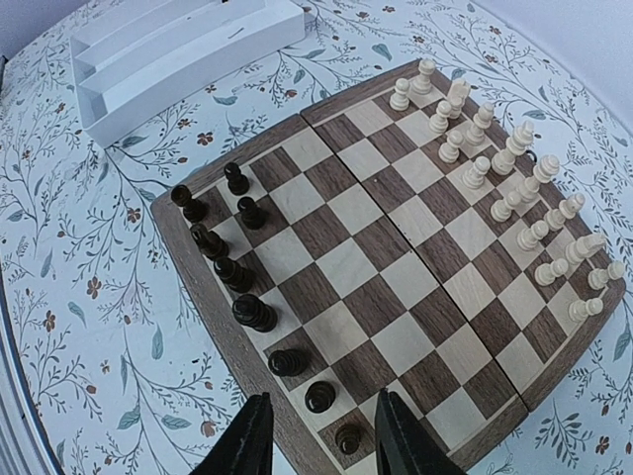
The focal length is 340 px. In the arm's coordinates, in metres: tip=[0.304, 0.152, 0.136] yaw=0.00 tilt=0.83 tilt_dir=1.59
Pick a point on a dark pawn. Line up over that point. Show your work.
Dark pawn: pixel (251, 312)
Spot straight below the gripper: (327, 388)
Error right in the image ≈ -0.035 m
Error up in the image ≈ 0.040 m
Image right, in the arm's axes = (cos(yaw), sin(yaw)) = (cos(0.00), sin(0.00)) = (1.000, 0.000)
Image up, in the arm's axes = (-sin(yaw), cos(yaw)) = (0.000, 1.000)
Move = error right * image right + error up * image up = -0.035 * (1.000, 0.000) + 0.040 * (0.000, 1.000) = (-0.035, 0.040) m
Goal = tip + move = (0.304, 0.152) + (-0.035, 0.040) = (0.269, 0.192) m
Distance to move = sqrt((-0.035)^2 + 0.040^2) = 0.053 m
Lined up before the move (within 0.02 m)? 0.053 >= 0.02, so no
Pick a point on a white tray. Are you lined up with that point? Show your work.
White tray: pixel (145, 54)
Spot straight below the gripper: (327, 388)
Error right in the image ≈ -0.207 m
Error up in the image ≈ 0.345 m
Image right, in the arm's axes = (cos(yaw), sin(yaw)) = (cos(0.00), sin(0.00)) = (1.000, 0.000)
Image up, in the arm's axes = (-sin(yaw), cos(yaw)) = (0.000, 1.000)
Move = error right * image right + error up * image up = -0.207 * (1.000, 0.000) + 0.345 * (0.000, 1.000) = (-0.207, 0.345) m
Goal = tip + move = (0.304, 0.152) + (-0.207, 0.345) = (0.097, 0.497) m
Distance to move = sqrt((-0.207)^2 + 0.345^2) = 0.402 m
Lined up (within 0.02 m)? 0.402 >= 0.02, so no
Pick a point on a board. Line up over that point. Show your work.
Board: pixel (392, 277)
Spot straight below the gripper: (327, 388)
Error right in the image ≈ 0.043 m
Error up in the image ≈ 0.067 m
Image right, in the arm's axes = (cos(yaw), sin(yaw)) = (cos(0.00), sin(0.00)) = (1.000, 0.000)
Image up, in the arm's axes = (-sin(yaw), cos(yaw)) = (0.000, 1.000)
Move = error right * image right + error up * image up = 0.043 * (1.000, 0.000) + 0.067 * (0.000, 1.000) = (0.043, 0.067) m
Goal = tip + move = (0.304, 0.152) + (0.043, 0.067) = (0.347, 0.219) m
Distance to move = sqrt(0.043^2 + 0.067^2) = 0.080 m
Lined up before the move (within 0.02 m)? 0.080 >= 0.02, so no
